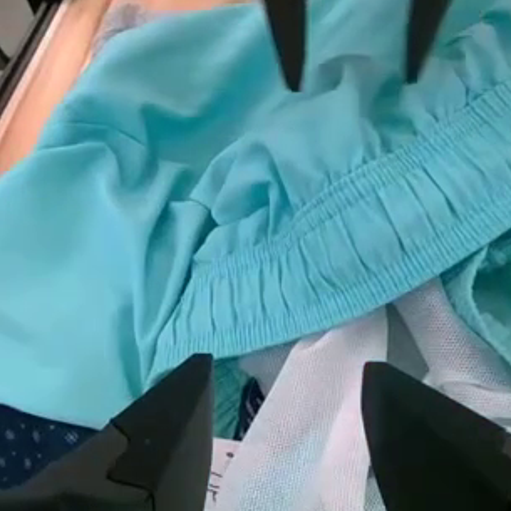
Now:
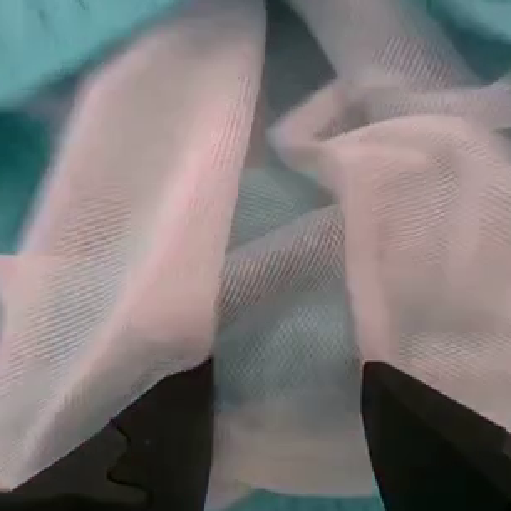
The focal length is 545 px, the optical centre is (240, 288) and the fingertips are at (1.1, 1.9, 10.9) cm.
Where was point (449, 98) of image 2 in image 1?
[491, 394]
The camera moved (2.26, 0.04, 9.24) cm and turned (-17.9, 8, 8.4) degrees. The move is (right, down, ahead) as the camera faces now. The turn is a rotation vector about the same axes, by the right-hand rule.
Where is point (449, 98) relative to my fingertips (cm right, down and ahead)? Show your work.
In image 1: (491, 394)
Lens distortion: small
With the camera's turn undone = (491, 394) rotated by (17.9, -8, -8.4) degrees = (403, 191)
Shift in y = 191 - 98 = 93 px
Pixels from centre = 191 - 288 = -97 px
Depth = (focal length * move down - pixels from centre * move ahead) / shift = (545 * 0.04 - (-97) * 9.24) / 93 = (21.8 - (-896.28)) / 93 = 918.08 / 93 = 9.9 cm
Right of the camera = (x - centre x) * depth / focal length = (449 - 240) * 9.9 / 545 = 3.8 cm
Down from the camera = (y - centre y) * depth / focal length = (98 - 288) * 9.9 / 545 = -3.5 cm
From the fingertips = (right, down, depth) - fingertips = (3.8, -3.5, 9.9) - (1.1, 1.9, 10.9) = (2.7, -5.4, -1.0) cm
Between the fingers? no
